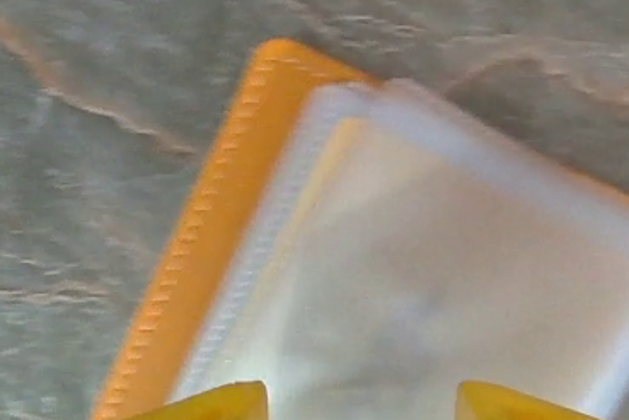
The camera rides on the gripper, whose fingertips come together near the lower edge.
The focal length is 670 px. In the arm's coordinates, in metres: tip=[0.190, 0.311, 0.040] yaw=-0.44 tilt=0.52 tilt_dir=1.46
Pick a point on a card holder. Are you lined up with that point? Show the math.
Card holder: pixel (491, 255)
Spot straight below the gripper: (383, 377)
Offset right in the image ~ 0.018 m
Offset up in the image ~ 0.021 m
Image right, in the arm's axes = (cos(yaw), sin(yaw)) = (cos(-0.44), sin(-0.44)) = (0.905, -0.426)
Image up, in the arm's axes = (-sin(yaw), cos(yaw)) = (0.426, 0.905)
Move = offset right * image right + offset up * image up = 0.018 * (0.905, -0.426) + 0.021 * (0.426, 0.905) = (0.025, 0.011) m
New position = tip + move = (0.190, 0.311) + (0.025, 0.011) = (0.215, 0.322) m
Distance to move = sqrt(0.025**2 + 0.011**2) = 0.027 m
Lined up (within 0.02 m)? 0.027 >= 0.02, so no
